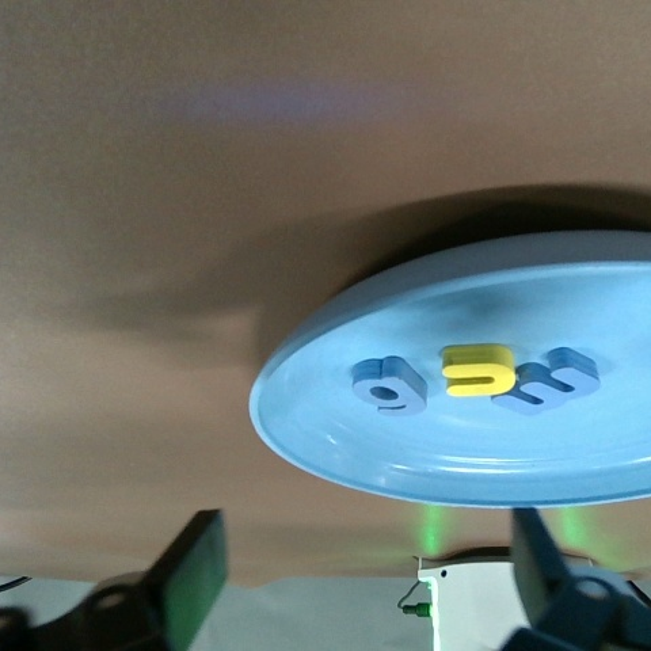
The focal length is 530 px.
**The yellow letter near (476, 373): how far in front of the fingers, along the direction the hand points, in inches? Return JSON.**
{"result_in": 0.7}

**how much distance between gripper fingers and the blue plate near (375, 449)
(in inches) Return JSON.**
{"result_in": 2.9}

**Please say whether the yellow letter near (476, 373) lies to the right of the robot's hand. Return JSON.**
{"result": true}

